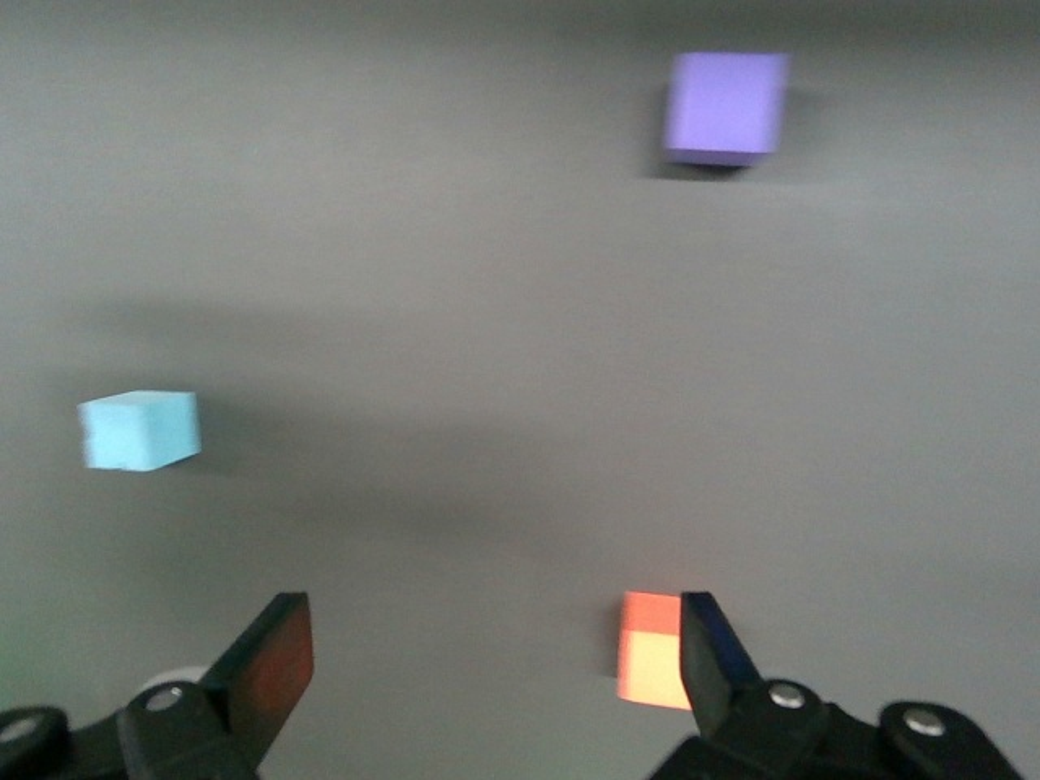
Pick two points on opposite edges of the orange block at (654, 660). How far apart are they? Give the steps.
Physical span ≈ 8.6 cm
Opposite edges: (654, 593), (654, 704)
Span in pixels = 704 − 593 = 111 px
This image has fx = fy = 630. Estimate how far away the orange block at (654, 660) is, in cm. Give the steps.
Distance = focal length × physical span / span in pixels = 630 × 8.6 / 111 = 48.8 cm
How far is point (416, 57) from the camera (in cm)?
49.7
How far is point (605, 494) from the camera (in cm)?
53.6
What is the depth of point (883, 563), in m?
0.50
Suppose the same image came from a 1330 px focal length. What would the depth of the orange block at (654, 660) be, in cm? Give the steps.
Distance = focal length × physical span / span in pixels = 1330 × 8.6 / 111 = 103.0 cm
